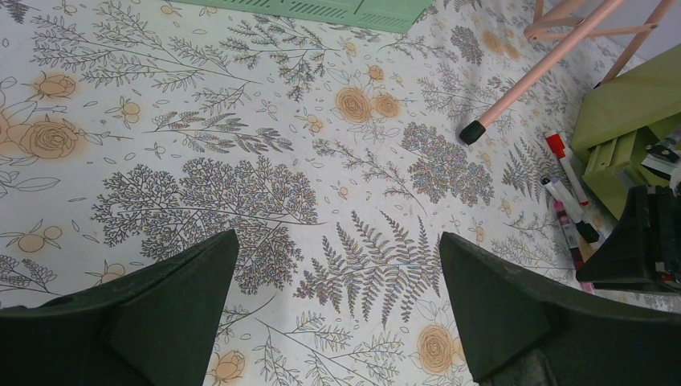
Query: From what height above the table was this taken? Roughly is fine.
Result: 0.26 meters
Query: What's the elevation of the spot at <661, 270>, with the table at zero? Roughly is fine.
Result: 0.09 meters
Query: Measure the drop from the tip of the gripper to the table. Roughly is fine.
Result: 0.13 meters
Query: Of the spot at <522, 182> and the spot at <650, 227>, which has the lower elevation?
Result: the spot at <522, 182>
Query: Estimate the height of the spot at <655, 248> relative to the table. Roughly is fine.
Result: 0.09 meters
